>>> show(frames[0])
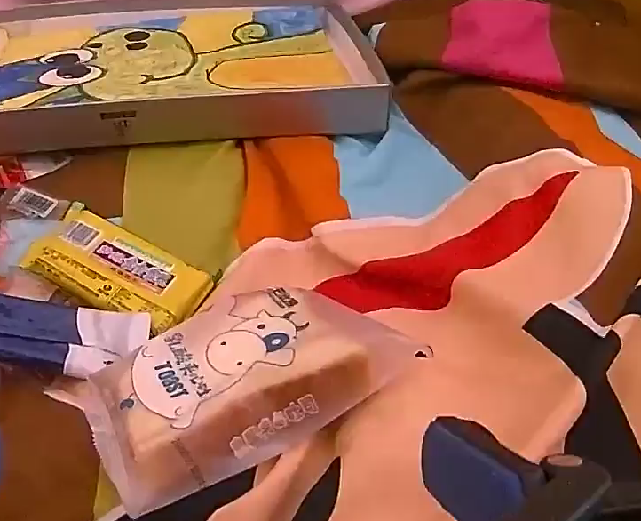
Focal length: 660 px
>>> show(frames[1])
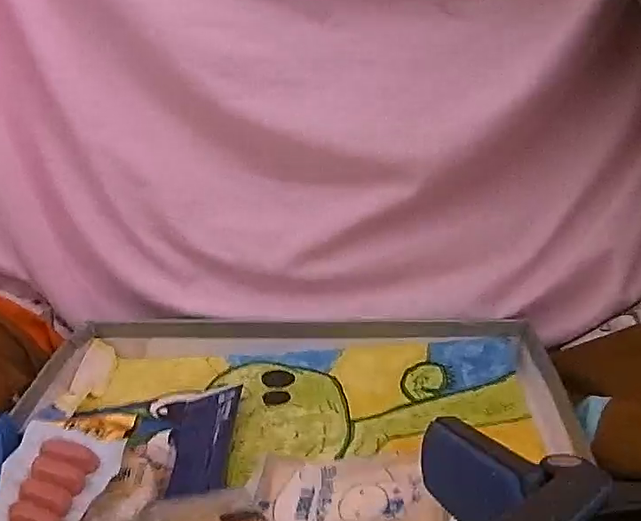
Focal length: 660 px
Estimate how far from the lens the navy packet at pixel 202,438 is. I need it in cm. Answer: ~39.7 cm
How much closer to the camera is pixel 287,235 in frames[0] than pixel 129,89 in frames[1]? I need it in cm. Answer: 13.5 cm
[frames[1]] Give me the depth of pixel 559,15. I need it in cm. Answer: ~49.0 cm
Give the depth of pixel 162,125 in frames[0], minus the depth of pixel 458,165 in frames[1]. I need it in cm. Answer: -8.7 cm
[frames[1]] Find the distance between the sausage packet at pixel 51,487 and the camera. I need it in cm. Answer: ~31.8 cm
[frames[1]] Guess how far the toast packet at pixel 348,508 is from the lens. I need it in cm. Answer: ~31.6 cm
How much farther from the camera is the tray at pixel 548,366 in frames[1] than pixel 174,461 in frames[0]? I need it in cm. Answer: 19.6 cm
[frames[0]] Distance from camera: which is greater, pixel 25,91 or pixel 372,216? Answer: Pixel 25,91
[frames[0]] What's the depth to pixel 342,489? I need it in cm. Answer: ~22.7 cm
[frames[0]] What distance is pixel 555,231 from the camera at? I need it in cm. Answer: ~32.3 cm
